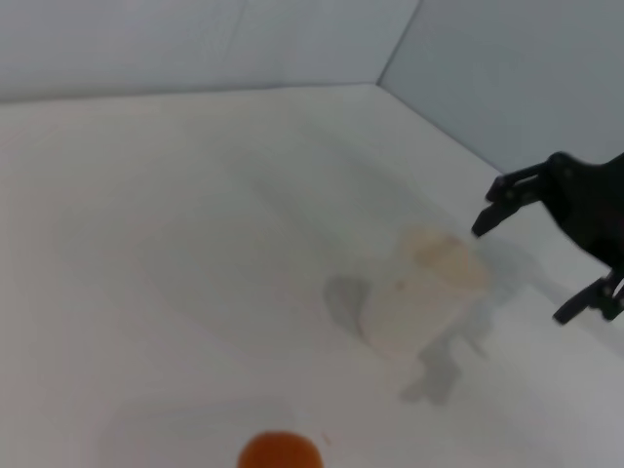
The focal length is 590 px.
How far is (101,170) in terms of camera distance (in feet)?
1.463

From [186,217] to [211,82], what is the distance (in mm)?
240

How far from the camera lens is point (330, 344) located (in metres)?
0.414

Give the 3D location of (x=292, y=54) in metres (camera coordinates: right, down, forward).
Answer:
(-0.016, -0.221, 0.723)

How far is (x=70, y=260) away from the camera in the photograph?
0.363 m

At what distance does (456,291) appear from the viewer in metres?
0.384

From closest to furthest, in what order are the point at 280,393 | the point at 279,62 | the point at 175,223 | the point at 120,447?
the point at 120,447
the point at 280,393
the point at 175,223
the point at 279,62

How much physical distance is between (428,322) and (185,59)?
1.157ft

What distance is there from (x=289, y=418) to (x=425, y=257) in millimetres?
153

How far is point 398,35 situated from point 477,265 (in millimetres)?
596

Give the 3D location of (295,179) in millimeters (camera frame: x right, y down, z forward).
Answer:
(-9, -56, 579)

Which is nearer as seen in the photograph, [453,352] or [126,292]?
[126,292]

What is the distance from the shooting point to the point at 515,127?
865 millimetres

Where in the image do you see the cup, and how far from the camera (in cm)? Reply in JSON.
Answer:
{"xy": [414, 307], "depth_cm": 40.2}

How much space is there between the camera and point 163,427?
30.6 cm

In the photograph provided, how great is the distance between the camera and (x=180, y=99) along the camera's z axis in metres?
0.598

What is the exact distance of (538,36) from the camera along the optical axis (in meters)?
0.816

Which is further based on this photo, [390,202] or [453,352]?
[390,202]
